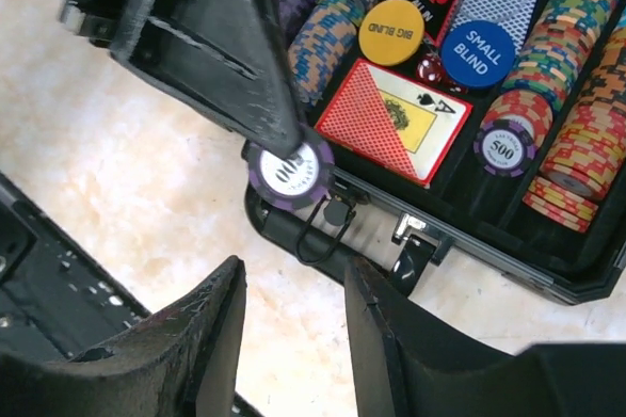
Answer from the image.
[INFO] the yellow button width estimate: 5 centimetres
